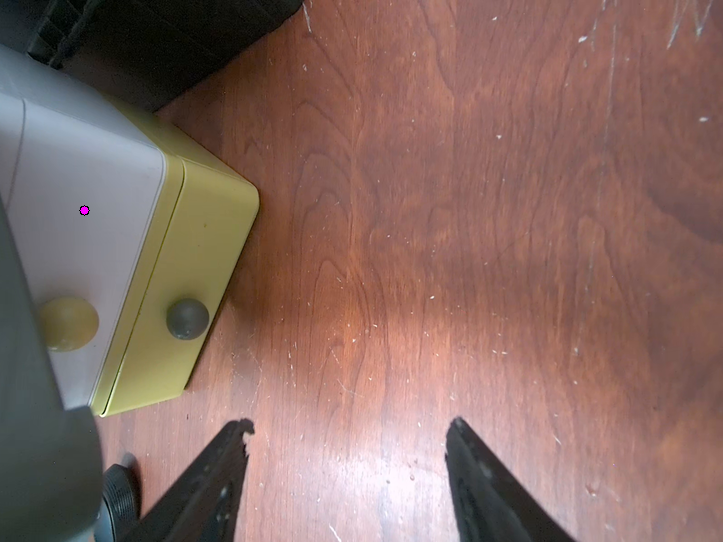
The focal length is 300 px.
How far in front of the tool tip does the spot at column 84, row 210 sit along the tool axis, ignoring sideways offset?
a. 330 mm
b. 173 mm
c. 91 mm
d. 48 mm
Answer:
c.
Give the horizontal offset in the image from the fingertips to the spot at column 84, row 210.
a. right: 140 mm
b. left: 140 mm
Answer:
b.
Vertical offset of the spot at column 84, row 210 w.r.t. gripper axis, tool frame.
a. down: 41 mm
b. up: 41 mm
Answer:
b.
